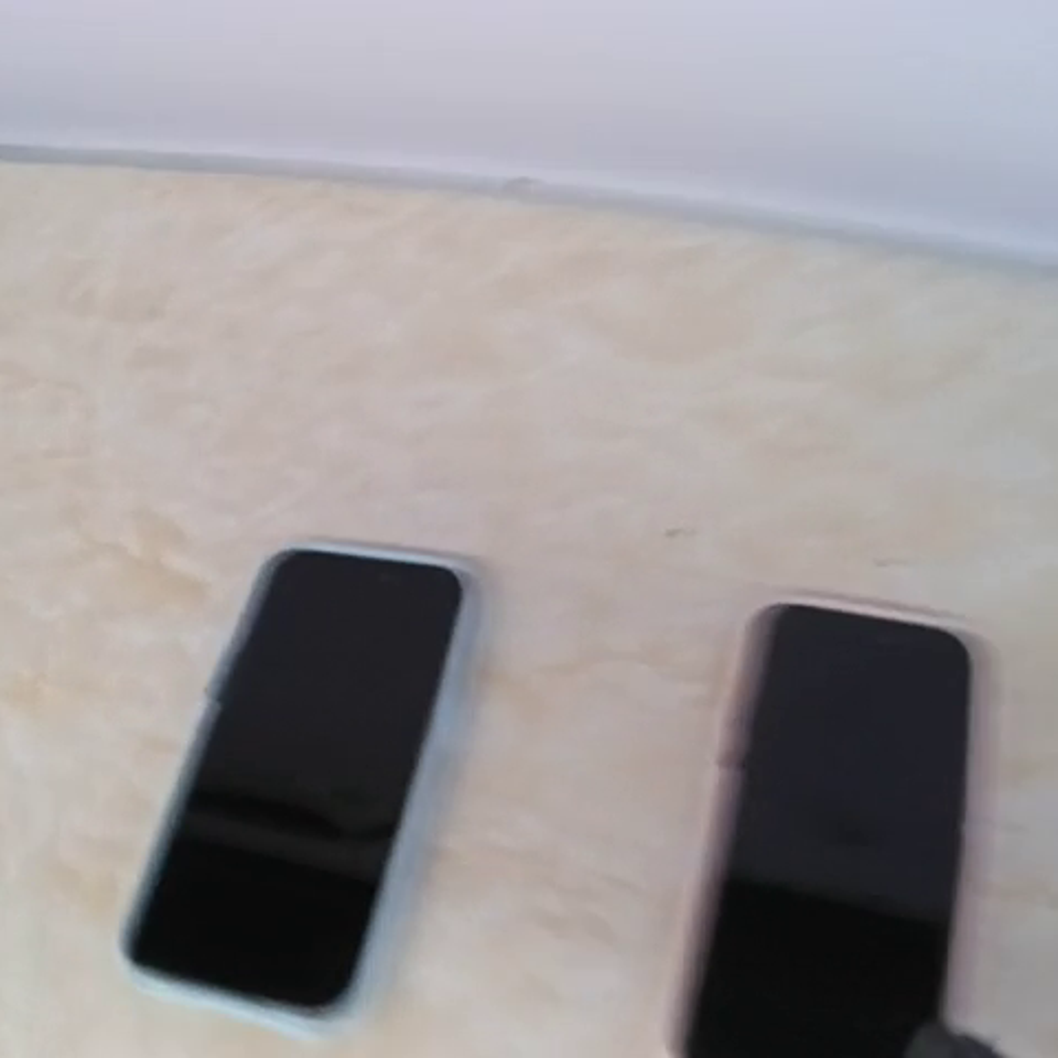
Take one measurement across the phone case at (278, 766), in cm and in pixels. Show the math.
Actual span ≈ 7.7 cm
Edge pixels: (192, 739), (437, 818)
Span in pixels = √((437 - 192)² + (818 - 739)²) = 257 px
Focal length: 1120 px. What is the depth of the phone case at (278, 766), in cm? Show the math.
Distance = focal length × actual span / span in pixels = 1120 × 7.7 / 257 = 33.6 cm
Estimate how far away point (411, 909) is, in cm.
30.5
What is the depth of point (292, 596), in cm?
35.9
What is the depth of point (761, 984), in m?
0.27
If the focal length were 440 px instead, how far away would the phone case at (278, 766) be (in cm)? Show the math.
Distance = focal length × actual span / span in pixels = 440 × 7.7 / 257 = 13.2 cm
